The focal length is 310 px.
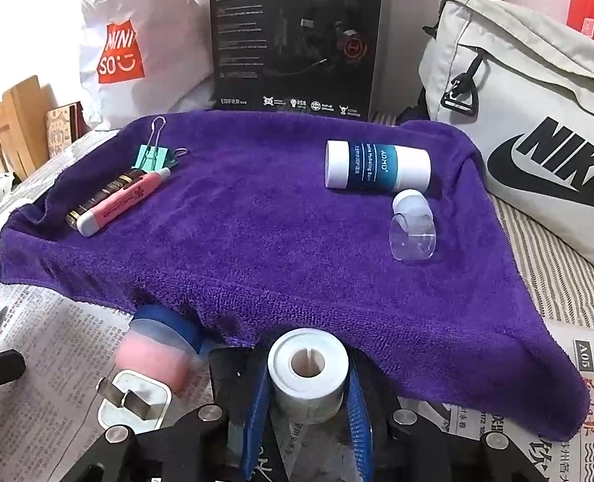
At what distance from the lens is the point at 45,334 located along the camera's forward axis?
13.6cm

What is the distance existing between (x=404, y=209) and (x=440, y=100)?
0.426 feet

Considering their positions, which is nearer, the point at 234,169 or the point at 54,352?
the point at 54,352

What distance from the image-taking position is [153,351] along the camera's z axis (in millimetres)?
116

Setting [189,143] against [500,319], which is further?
[189,143]

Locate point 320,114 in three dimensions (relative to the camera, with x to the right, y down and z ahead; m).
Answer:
(0.028, -0.160, 0.365)

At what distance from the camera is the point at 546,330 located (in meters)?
0.090

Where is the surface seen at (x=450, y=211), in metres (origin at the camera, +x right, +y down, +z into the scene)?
(0.112, -0.024, 0.209)

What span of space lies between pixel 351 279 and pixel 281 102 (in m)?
0.293

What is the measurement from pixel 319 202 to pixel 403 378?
13.8 cm

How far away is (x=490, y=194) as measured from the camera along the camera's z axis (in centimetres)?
24.6

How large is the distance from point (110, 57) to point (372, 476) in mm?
459

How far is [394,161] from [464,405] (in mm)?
161

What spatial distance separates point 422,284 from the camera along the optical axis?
0.519ft

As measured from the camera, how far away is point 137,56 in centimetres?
29.3

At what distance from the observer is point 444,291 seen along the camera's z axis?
0.153 meters

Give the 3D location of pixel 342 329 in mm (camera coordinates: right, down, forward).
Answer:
(16, 31, 104)

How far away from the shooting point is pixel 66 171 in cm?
21.4

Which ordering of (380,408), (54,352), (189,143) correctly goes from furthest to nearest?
(189,143) → (54,352) → (380,408)

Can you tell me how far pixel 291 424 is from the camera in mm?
109

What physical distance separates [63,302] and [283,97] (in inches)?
13.03

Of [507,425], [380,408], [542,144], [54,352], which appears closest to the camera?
[380,408]

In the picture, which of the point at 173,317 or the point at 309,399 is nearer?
the point at 309,399
